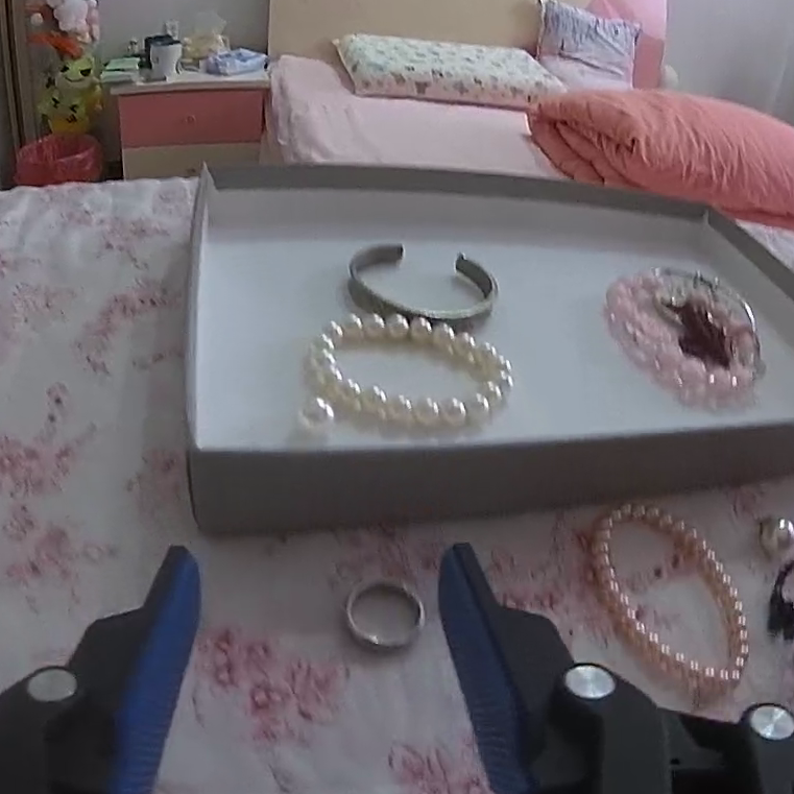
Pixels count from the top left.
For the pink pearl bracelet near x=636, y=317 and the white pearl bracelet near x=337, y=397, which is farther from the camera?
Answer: pink pearl bracelet
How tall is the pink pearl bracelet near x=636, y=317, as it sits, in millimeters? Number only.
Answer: 18
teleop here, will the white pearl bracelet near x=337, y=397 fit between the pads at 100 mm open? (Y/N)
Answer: Y.
